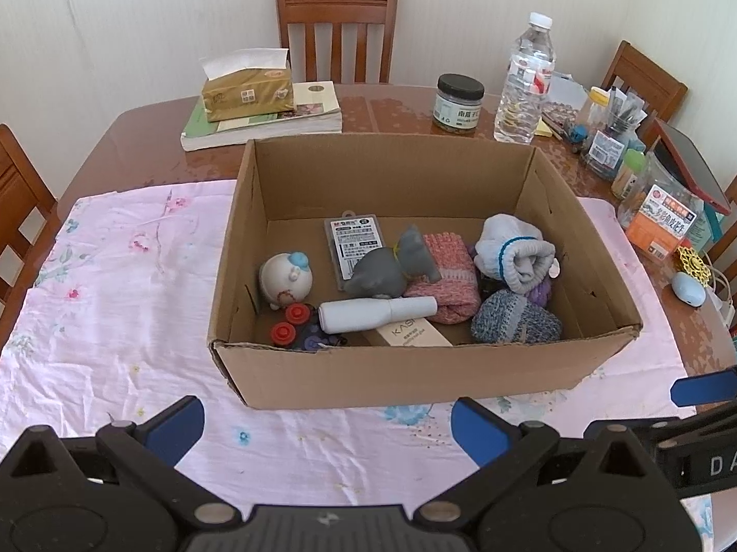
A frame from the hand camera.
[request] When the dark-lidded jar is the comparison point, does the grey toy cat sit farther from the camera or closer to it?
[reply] closer
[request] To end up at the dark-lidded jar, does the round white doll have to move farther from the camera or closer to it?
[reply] farther
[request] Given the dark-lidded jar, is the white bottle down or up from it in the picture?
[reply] down
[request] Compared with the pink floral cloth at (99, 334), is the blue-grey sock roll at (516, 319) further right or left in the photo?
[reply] right
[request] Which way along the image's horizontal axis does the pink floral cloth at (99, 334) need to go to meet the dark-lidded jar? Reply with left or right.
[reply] right
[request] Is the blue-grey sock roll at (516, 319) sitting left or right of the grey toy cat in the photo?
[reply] right
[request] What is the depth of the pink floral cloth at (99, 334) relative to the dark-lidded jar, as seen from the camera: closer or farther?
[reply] closer
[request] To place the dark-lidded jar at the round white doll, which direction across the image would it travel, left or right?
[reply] left
